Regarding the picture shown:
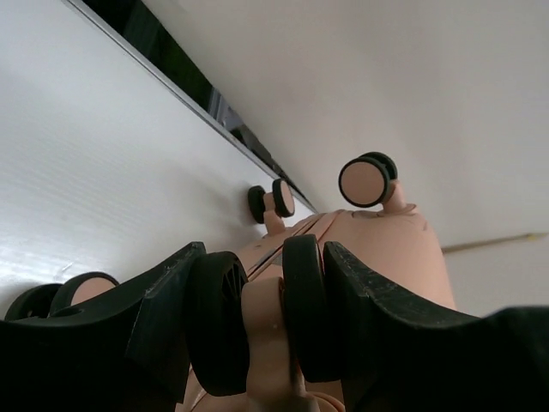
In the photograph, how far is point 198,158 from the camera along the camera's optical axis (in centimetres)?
40.4

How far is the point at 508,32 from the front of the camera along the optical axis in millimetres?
346

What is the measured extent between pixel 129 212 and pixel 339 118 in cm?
31.5

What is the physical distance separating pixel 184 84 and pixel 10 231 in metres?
0.259

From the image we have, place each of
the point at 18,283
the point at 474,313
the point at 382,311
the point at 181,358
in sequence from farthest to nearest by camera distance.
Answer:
the point at 474,313 → the point at 18,283 → the point at 181,358 → the point at 382,311

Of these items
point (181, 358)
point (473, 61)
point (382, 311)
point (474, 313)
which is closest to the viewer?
point (382, 311)

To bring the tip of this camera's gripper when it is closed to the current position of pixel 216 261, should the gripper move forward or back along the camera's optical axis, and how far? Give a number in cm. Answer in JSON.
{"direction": "back", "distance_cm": 3.3}

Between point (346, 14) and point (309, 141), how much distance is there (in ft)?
0.693

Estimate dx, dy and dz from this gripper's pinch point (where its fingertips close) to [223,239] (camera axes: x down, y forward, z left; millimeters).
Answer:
(19, 264, 60)

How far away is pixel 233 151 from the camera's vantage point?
471mm

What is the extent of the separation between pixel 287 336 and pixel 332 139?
45.3 cm

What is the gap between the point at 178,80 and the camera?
0.403 meters

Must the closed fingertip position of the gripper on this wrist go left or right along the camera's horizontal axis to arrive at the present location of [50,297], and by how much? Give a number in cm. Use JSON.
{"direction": "left", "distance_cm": 14.6}

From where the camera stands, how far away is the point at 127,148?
0.319 meters

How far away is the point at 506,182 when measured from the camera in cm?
59.1

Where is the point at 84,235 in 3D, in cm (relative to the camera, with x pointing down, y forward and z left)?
(2.0, 26.7, 15.4)

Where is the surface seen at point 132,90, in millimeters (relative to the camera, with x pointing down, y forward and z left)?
(-122, 339, 147)

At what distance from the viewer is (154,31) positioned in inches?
14.96

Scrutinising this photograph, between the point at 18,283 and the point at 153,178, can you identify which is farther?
the point at 153,178

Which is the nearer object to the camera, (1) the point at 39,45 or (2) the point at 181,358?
(2) the point at 181,358

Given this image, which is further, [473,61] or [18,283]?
[473,61]

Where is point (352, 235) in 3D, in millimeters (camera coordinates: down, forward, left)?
(27, 370, -84)

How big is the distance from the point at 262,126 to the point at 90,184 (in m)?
0.289

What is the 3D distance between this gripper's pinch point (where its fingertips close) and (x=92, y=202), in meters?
0.198

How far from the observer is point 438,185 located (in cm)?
61.5

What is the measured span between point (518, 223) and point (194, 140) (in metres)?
0.701

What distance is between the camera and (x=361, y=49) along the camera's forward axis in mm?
380
